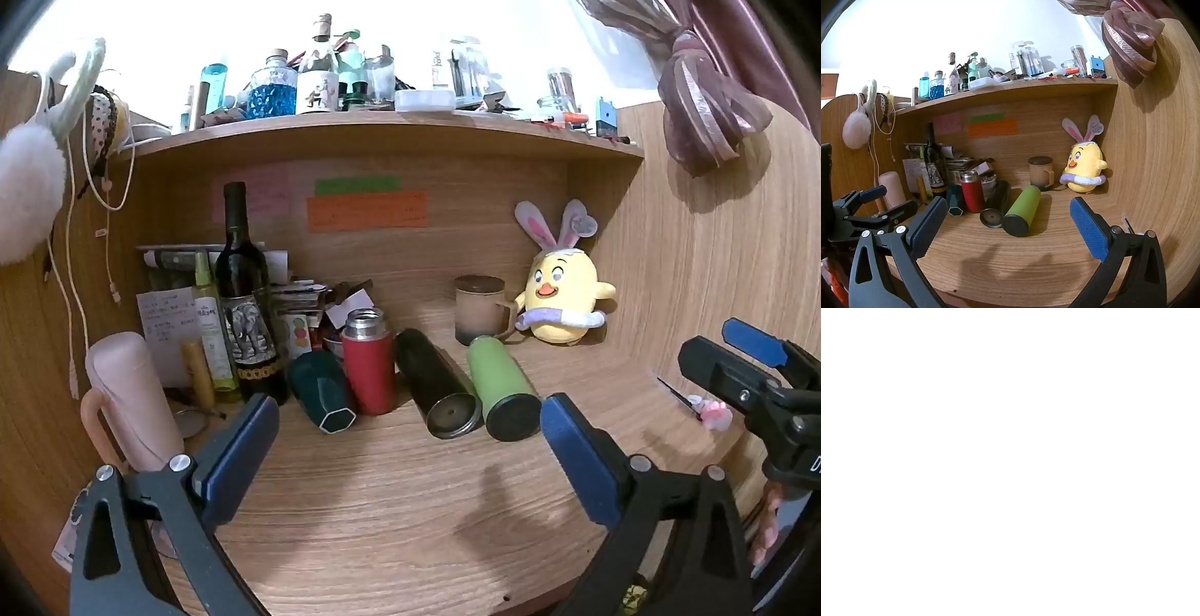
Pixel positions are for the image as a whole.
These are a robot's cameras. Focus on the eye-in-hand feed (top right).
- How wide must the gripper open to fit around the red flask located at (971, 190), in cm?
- Roughly 6.0 centimetres
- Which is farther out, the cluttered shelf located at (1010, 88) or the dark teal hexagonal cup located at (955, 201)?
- The dark teal hexagonal cup
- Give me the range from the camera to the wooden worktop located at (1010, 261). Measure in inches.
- Roughly 9.5 inches
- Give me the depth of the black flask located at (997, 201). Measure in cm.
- Roughly 39.3 centimetres
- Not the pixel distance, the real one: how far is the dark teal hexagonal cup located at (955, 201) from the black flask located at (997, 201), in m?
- Roughly 0.134 metres
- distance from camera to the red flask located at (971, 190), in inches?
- Roughly 16.3 inches
